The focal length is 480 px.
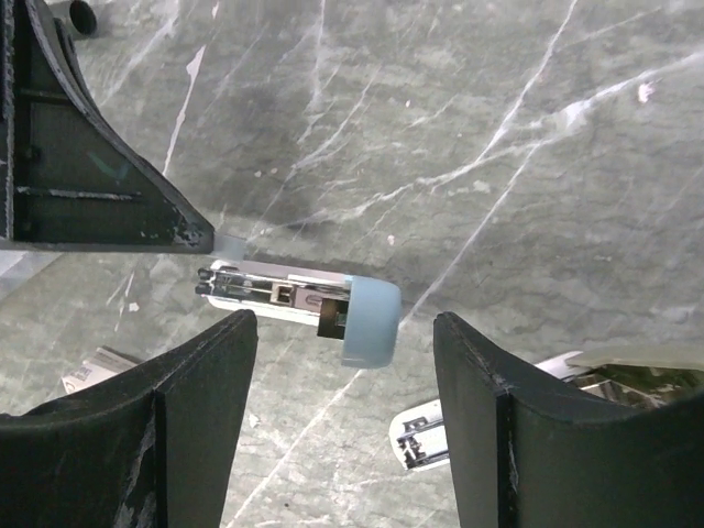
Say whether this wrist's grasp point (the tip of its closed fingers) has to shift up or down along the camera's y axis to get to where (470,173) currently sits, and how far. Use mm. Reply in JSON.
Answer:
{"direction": "up", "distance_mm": 65}

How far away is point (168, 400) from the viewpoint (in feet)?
0.275

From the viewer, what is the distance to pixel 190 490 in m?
0.094

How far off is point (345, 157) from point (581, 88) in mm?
126

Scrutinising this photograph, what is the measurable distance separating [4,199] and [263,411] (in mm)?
166

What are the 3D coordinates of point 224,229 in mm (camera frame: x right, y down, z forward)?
(-78, -21, 295)

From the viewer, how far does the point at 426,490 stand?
9.52 inches

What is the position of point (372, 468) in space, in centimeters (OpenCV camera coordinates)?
(1.1, 10.8, 25.2)

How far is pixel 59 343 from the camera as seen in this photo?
0.335 metres

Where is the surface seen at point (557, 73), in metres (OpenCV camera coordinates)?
(0.103, -0.096, 0.235)

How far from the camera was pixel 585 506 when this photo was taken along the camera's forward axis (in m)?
0.054

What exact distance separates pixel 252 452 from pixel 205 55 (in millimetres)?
250

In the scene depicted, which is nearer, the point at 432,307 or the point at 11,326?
the point at 432,307

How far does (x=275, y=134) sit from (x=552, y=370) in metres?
0.200

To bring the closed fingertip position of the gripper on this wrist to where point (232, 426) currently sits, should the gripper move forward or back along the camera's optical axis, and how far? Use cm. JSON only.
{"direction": "back", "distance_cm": 2.6}

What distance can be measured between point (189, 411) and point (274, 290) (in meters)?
0.157

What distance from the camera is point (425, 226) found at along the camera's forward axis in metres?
0.252

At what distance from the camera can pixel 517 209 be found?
23.7cm

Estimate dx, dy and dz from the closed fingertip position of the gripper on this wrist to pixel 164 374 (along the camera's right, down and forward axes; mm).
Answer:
(-34, 3, -57)

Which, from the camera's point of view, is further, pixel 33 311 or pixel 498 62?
pixel 33 311

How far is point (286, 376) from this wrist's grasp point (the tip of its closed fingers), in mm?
137

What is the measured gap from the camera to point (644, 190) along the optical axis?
0.715 ft

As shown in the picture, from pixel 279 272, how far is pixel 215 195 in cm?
8.0

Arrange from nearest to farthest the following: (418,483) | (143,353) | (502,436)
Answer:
(502,436) < (418,483) < (143,353)

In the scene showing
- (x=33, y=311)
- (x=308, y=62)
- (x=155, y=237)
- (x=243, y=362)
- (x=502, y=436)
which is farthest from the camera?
(x=33, y=311)

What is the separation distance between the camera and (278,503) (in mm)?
269

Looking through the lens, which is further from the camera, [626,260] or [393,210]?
[393,210]
